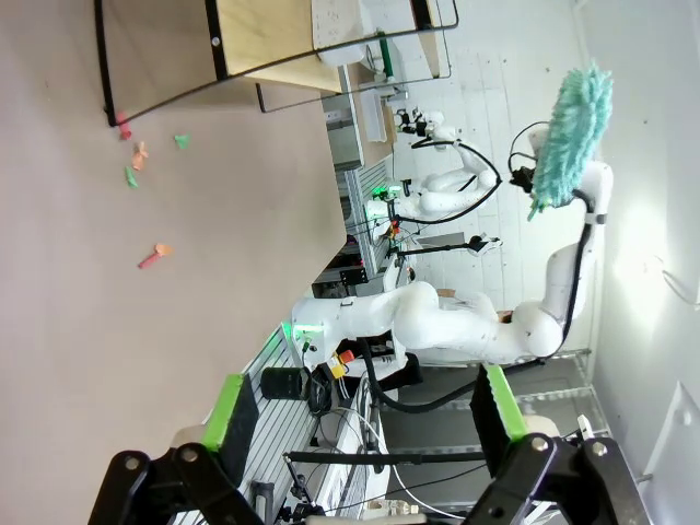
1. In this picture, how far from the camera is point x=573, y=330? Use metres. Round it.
3.45 metres.
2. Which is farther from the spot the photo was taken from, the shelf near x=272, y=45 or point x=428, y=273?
Point x=428, y=273.
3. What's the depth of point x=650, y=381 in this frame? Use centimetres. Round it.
217 centimetres.
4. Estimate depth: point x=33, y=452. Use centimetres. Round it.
23 centimetres.
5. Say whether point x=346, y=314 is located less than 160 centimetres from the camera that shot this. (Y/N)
Y.
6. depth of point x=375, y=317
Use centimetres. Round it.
102 centimetres.
